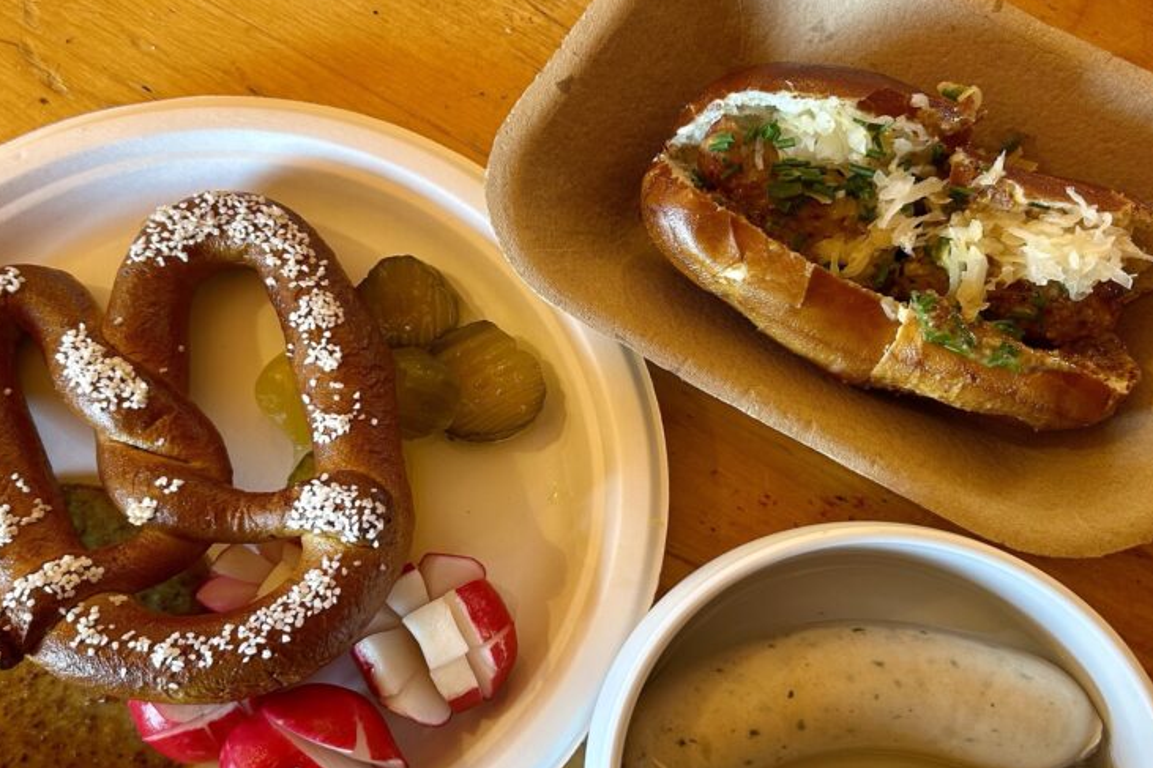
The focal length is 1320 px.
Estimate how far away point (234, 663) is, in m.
0.326
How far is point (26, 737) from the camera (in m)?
0.354
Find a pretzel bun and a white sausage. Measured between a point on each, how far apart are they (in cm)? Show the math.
Pretzel bun: pixel (884, 316), depth ≈ 32.8 cm
White sausage: pixel (855, 708), depth ≈ 33.1 cm
Gap in the image plane ≈ 9.8 cm
Depth gap = 33.1 - 32.8 = 0.3 cm
Straight-line distance = √(gap in the image plane² + depth gap²) = √(9.8² + 0.3²) = 9.8 cm
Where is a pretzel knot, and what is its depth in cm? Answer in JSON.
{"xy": [169, 459], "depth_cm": 34.1}
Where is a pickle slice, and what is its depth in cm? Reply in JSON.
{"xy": [491, 382], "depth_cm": 35.6}
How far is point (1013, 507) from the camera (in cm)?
33.5
